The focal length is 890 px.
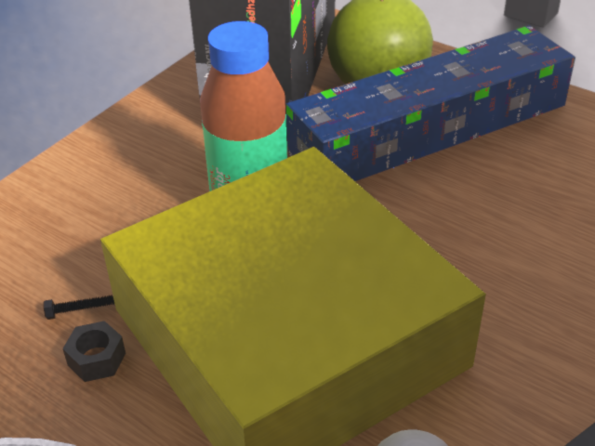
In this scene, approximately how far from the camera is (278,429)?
1.218 ft

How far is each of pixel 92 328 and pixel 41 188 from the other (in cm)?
14.1

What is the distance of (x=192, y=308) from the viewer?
0.40 metres

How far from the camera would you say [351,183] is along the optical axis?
0.47 metres

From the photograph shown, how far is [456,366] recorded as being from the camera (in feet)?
1.42

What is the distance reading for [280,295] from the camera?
40.9 centimetres

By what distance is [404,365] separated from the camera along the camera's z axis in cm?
40.3

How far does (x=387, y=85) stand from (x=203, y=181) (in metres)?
0.13

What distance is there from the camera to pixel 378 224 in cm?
44.3

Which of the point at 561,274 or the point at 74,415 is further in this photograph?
the point at 561,274

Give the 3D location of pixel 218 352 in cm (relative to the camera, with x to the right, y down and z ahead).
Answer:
(-3.4, 5.6, 38.4)

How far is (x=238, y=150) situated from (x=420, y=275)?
0.395 ft

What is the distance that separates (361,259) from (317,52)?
25.3 cm

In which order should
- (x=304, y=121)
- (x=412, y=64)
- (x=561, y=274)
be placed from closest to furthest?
(x=561, y=274) < (x=304, y=121) < (x=412, y=64)

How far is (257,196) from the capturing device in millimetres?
461

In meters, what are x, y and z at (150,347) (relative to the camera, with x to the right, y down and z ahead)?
(-0.073, 0.061, 0.441)

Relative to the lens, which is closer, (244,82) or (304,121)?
(244,82)
